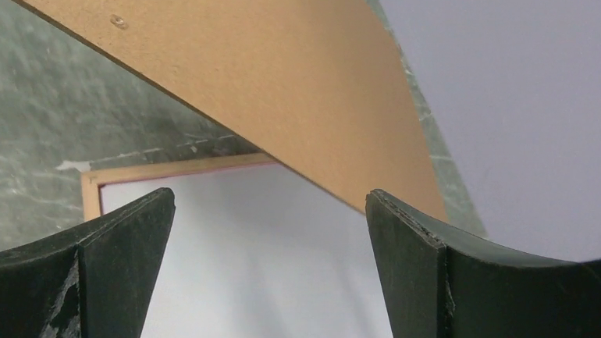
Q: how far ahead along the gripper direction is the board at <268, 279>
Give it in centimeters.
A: 6.9
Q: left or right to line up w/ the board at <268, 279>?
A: left
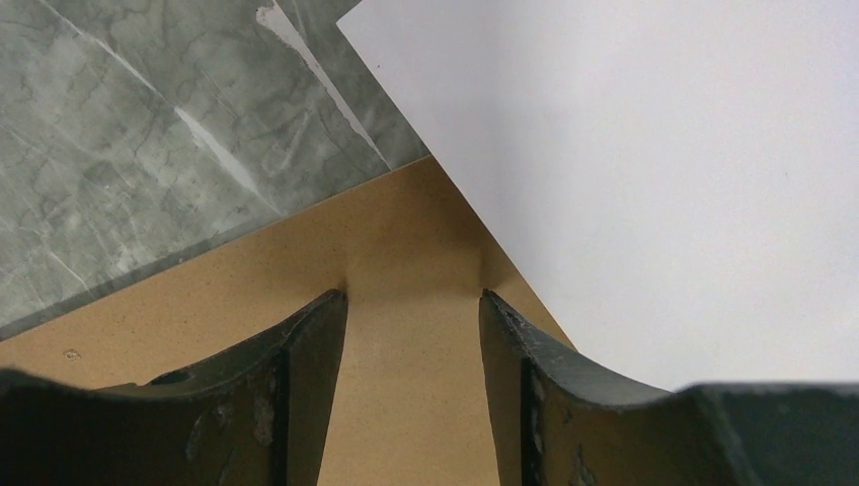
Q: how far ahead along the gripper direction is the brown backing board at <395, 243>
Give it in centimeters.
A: 1.4
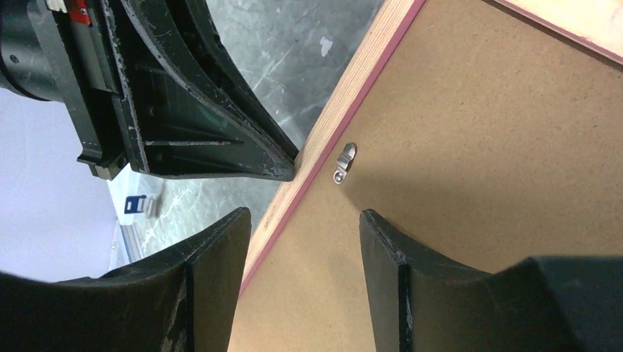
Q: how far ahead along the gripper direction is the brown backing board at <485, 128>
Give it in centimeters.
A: 0.9
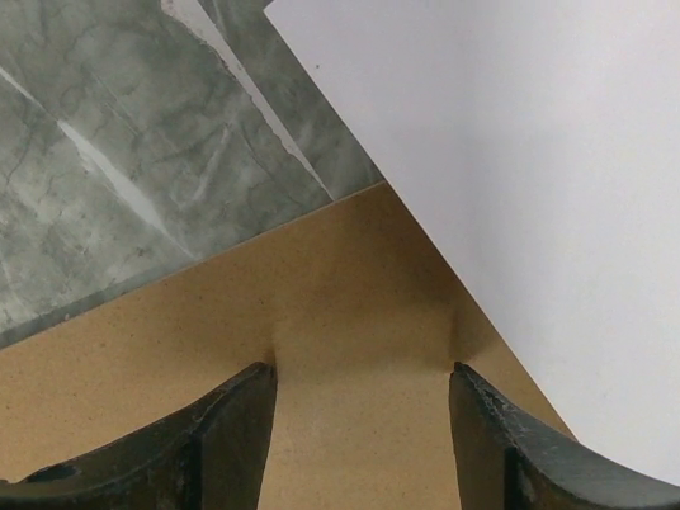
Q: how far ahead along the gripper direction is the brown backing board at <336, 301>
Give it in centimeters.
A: 1.4
